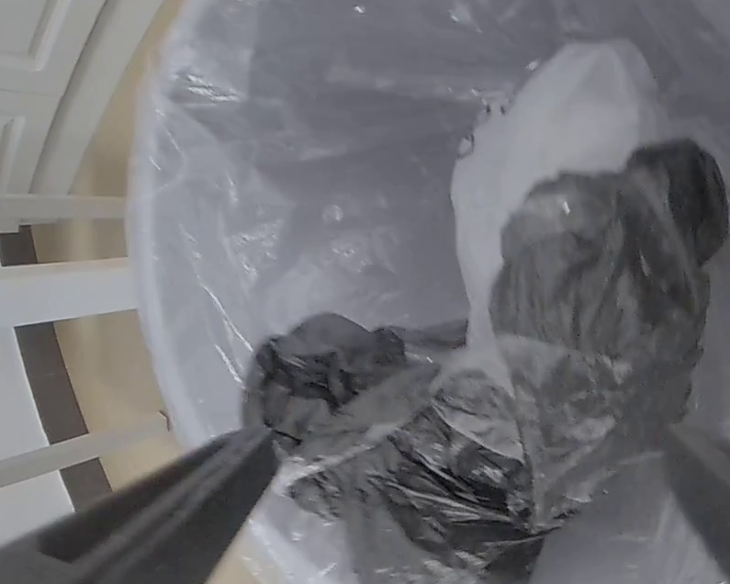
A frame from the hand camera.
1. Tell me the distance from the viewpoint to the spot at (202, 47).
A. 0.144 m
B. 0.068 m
A
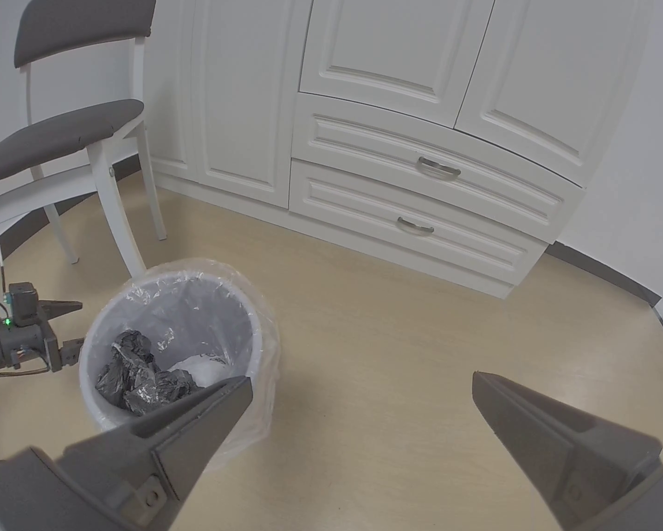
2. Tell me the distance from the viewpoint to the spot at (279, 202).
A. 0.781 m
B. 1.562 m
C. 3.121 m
A
